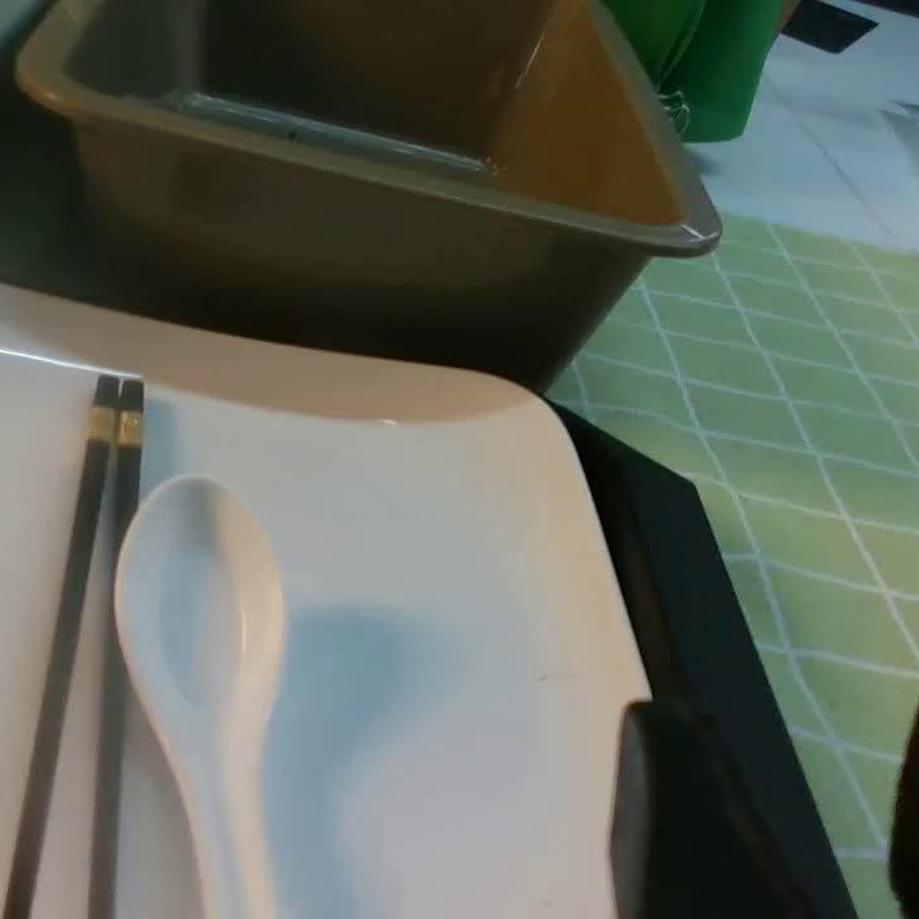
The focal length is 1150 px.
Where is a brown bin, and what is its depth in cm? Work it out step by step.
Position in the image: (395, 180)
Edge pixels: (88, 194), (705, 194)
Apparent size = 705 - 88 = 617 px
Real size: about 20.8 cm
Depth = focal length * real size / apparent size = 1150 * 20.8 / 617 = 38.8 cm
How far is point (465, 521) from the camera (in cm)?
36.8
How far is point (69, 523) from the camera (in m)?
0.328
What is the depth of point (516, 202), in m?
0.362
